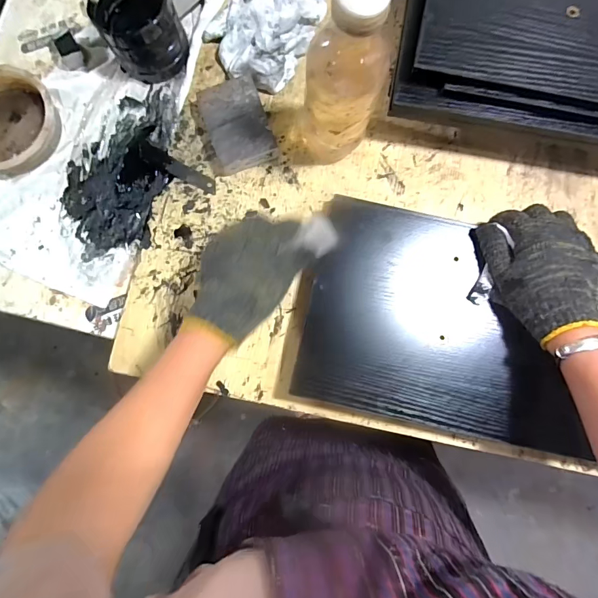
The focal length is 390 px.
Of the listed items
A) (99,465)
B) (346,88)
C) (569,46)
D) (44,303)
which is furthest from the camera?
(44,303)

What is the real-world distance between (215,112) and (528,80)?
0.33 metres

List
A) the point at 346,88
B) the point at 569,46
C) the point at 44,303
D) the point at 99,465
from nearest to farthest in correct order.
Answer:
the point at 99,465
the point at 346,88
the point at 569,46
the point at 44,303

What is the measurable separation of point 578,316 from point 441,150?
245 millimetres

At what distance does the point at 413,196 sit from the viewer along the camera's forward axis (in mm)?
456

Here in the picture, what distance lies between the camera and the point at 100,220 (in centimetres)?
47.5

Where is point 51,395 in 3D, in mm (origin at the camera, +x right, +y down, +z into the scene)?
(-937, 362, 1504)

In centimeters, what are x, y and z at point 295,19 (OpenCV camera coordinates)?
(-0.4, -33.7, 45.5)

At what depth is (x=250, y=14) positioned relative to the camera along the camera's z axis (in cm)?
44.2

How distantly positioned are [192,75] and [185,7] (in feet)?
0.30

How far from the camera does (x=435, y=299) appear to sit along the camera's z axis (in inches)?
16.20

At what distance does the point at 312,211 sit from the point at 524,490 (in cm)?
131.1

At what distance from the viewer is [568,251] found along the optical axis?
0.36 metres

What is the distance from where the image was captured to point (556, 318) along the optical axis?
1.139ft

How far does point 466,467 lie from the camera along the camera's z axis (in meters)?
1.33

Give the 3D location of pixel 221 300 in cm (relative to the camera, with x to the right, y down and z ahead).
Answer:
(-6.6, 0.1, 33.3)

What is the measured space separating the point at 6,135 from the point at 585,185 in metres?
0.72

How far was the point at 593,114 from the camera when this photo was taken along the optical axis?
1.221 feet

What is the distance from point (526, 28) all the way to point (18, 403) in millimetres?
1742

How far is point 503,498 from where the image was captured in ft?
4.22

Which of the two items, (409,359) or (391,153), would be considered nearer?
(409,359)

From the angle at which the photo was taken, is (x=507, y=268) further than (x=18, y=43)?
No

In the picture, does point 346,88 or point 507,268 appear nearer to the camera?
point 346,88
